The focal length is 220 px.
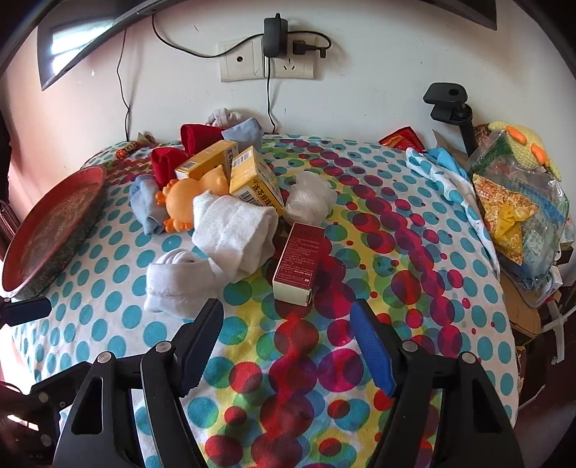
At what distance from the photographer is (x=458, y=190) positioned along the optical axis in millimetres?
237

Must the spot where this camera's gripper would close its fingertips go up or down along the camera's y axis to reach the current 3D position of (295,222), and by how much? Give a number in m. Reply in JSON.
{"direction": "up", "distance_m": 0.058}

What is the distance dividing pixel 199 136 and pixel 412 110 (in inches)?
14.95

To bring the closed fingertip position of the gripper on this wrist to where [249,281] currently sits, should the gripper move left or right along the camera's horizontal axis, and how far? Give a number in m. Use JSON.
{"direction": "left", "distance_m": 0.033}

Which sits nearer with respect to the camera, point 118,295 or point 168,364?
point 168,364

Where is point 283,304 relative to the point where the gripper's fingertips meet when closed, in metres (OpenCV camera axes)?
(-0.004, 0.011, 0.044)

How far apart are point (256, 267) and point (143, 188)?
0.601ft

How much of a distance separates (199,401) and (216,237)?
0.414 feet

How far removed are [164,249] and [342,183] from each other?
0.23m

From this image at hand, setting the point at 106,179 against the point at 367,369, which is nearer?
the point at 367,369

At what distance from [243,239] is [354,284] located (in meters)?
0.10

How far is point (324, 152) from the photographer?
0.34 metres

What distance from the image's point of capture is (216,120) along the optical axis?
348 millimetres

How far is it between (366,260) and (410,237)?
0.07 m

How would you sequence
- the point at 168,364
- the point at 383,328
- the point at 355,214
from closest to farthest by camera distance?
the point at 168,364, the point at 383,328, the point at 355,214

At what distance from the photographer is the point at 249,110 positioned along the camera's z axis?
0.36 metres

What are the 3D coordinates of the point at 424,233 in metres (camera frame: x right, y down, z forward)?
(0.159, -0.014, 0.221)

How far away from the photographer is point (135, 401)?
0.362 ft

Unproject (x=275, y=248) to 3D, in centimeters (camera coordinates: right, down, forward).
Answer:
(-1.1, 0.3, 21.1)

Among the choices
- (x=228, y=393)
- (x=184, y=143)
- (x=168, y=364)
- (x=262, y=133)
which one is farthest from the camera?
(x=184, y=143)

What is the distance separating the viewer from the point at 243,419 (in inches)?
4.44

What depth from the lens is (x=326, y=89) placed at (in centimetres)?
31.4

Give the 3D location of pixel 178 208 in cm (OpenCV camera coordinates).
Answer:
(-10.7, -3.6, 19.8)

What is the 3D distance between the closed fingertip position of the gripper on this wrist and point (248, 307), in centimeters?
5.4

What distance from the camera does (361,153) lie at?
34.3 centimetres

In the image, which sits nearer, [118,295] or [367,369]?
[367,369]

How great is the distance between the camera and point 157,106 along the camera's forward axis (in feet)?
1.16
